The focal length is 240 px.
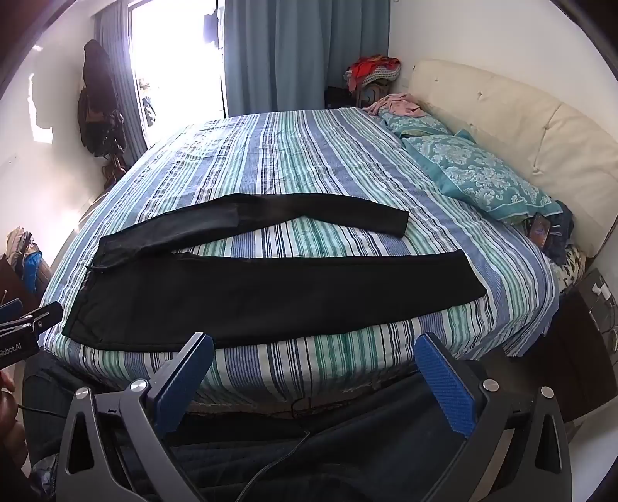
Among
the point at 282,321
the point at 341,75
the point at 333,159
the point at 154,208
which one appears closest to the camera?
the point at 282,321

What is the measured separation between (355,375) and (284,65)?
8.469ft

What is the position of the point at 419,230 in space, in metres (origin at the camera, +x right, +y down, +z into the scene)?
(0.269, -0.088, 0.553)

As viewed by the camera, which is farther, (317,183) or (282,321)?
(317,183)

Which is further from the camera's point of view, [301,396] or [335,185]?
[335,185]

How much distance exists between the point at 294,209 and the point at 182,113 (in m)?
3.19

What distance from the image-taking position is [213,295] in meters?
0.40

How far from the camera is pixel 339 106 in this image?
81.58 inches

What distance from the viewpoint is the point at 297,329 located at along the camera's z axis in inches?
13.99

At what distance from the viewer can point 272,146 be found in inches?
38.45

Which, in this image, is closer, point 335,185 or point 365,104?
point 335,185

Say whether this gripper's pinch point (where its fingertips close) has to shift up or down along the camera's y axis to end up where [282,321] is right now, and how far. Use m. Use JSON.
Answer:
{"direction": "down", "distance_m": 0.053}

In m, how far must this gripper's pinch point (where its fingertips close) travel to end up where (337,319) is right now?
0.25

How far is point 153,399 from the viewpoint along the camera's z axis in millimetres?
61

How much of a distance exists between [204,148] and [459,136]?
133.9 centimetres

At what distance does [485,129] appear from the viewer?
2.584 feet

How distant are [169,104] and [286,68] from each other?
1822 mm

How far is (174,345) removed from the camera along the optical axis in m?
0.32

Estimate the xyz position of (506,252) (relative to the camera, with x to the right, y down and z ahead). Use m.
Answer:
(0.522, -0.034, 0.480)

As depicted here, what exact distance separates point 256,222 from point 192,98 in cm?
310.4

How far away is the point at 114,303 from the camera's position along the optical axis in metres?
0.36

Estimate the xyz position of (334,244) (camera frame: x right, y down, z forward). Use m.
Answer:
(0.047, -0.045, 0.509)

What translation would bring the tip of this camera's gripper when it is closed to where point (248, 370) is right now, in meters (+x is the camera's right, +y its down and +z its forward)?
(-0.098, 0.122, 0.195)

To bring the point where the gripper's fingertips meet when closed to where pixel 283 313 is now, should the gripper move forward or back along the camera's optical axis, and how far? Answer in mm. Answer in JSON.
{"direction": "forward", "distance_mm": 248}

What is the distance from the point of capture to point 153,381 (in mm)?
70

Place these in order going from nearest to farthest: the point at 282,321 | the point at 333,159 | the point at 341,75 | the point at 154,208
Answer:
1. the point at 282,321
2. the point at 154,208
3. the point at 333,159
4. the point at 341,75

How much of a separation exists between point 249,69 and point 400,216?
2.37 m
